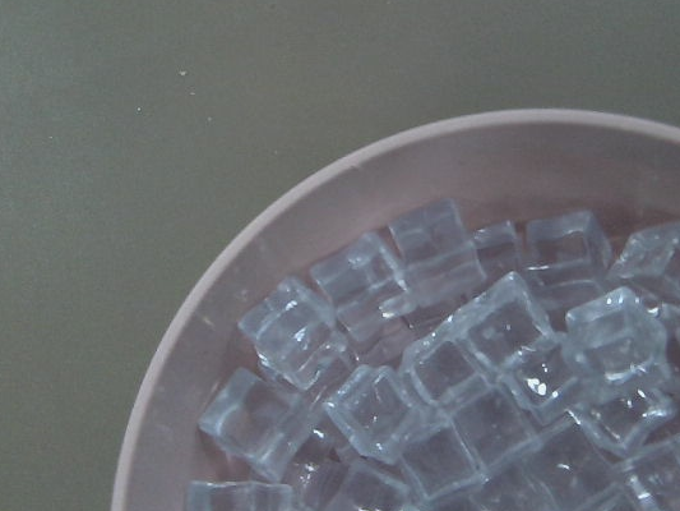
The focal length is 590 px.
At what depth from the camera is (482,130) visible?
0.141 m

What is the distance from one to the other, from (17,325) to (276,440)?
0.152 metres

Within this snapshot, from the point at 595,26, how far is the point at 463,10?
5.4cm

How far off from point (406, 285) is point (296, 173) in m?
0.091

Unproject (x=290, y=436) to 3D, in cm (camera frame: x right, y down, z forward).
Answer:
(-1.5, 5.3, 17.6)

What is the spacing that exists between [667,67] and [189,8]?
205mm

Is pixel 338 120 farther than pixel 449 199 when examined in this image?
Yes

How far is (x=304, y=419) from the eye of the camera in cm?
17.8

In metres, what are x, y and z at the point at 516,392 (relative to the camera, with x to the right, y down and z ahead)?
(0.052, 0.041, 0.175)

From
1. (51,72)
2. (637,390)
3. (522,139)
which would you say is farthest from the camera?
(51,72)

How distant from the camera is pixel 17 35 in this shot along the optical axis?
0.280 metres

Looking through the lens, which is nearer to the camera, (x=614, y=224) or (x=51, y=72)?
(x=614, y=224)

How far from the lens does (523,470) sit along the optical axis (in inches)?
6.93

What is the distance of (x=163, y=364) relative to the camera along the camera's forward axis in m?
0.144

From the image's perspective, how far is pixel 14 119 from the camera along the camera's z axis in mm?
275

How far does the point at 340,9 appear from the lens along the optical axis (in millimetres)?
256

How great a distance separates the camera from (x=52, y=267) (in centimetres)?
26.3

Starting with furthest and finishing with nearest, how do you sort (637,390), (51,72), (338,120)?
(51,72) > (338,120) > (637,390)

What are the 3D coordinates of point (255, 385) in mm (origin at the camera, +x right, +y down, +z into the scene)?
(-25, 38, 176)

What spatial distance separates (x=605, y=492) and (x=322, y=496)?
0.083 metres

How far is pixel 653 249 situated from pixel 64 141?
0.242 metres

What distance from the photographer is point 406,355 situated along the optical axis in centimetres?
18.1

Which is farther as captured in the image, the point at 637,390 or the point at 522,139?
the point at 637,390
